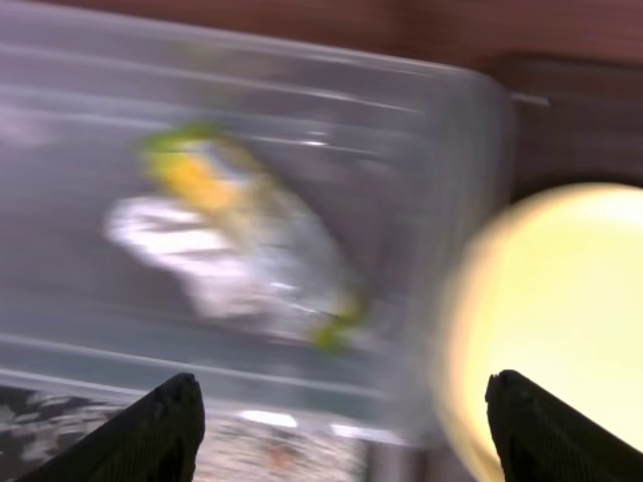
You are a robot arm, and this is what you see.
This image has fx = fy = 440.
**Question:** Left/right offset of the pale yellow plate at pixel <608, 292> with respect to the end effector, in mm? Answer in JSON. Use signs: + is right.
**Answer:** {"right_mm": 152}

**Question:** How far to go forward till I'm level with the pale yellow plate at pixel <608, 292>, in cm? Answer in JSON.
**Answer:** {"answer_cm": 13.8}

